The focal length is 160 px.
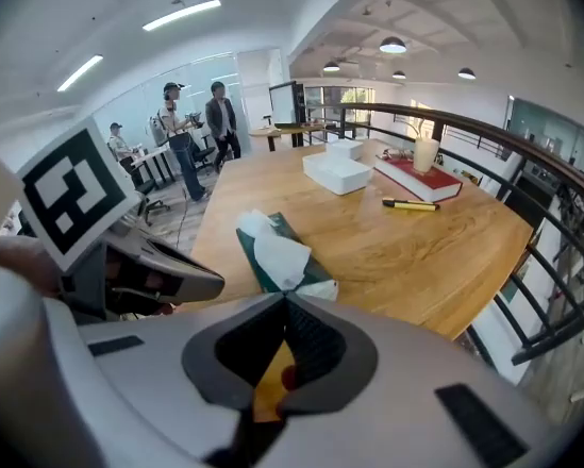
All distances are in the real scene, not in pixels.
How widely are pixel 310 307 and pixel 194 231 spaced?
185.3 cm

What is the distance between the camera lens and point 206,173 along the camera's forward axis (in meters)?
2.915

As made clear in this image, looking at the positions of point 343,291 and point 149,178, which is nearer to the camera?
point 343,291

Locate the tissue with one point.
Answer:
(281, 256)

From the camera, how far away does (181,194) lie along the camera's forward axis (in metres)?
2.363

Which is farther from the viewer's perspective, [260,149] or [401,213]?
[260,149]

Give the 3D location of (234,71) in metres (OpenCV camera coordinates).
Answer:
(-1.197, -3.329, 2.251)

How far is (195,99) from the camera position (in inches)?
92.73

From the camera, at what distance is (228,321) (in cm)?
6.9

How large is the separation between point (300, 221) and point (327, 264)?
131 millimetres

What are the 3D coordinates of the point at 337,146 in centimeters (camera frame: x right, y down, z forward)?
(19.4, -36.4, 59.8)

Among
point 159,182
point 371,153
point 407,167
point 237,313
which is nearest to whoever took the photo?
point 237,313

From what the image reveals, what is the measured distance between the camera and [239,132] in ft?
10.114

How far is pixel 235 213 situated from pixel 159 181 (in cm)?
400.7

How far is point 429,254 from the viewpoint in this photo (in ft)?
0.848

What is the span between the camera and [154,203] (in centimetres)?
208.4

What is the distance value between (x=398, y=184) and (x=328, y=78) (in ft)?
20.597

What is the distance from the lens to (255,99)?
12.286ft
